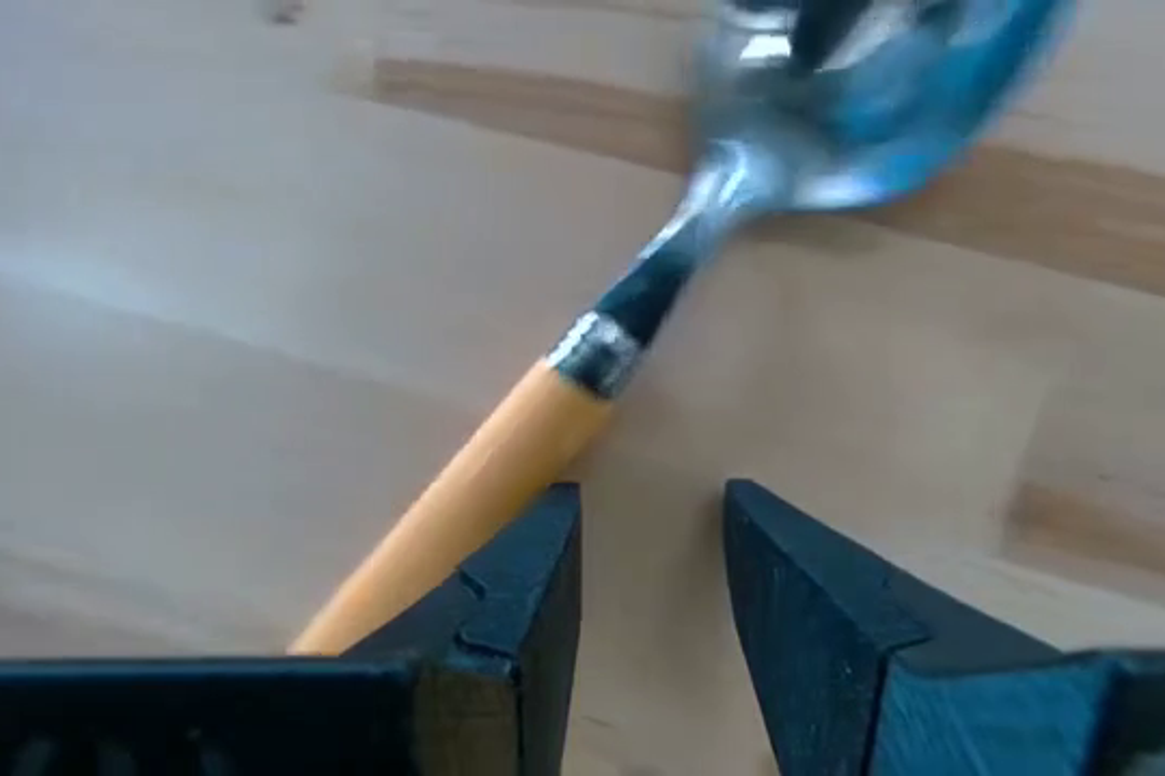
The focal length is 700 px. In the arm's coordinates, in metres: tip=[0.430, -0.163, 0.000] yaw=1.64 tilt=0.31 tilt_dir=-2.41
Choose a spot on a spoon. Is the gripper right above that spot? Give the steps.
Spoon: pixel (643, 324)
Where the gripper would land: (665, 498)
Error right in the picture ≈ -0.003 m
Error up in the picture ≈ 0.028 m
Picture right, in the arm's axes = (cos(yaw), sin(yaw)) = (cos(1.64), sin(1.64)) = (-0.069, 0.998)
Picture up, in the arm's axes = (-sin(yaw), cos(yaw)) = (-0.998, -0.069)
Move = error right · picture right + error up · picture up = -0.003 · (-0.069, 0.998) + 0.028 · (-0.998, -0.069) = (-0.028, -0.005) m
Target = tip + move = (0.430, -0.163) + (-0.028, -0.005) = (0.402, -0.168) m
Length of the move = √((-0.028)² + (-0.005)²) = 0.028 m
Lined up (within 0.02 m)? 0.028 ≥ 0.02, so no
